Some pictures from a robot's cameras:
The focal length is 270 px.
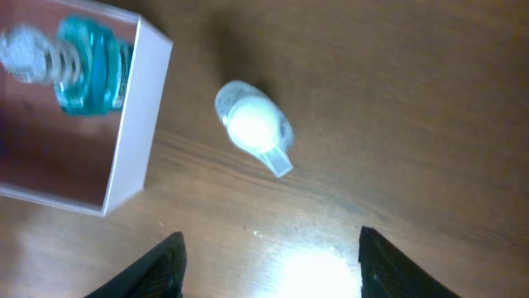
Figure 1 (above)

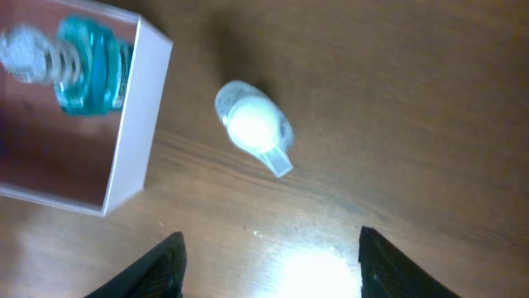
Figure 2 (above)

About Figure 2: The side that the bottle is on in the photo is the left.
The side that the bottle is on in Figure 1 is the left.
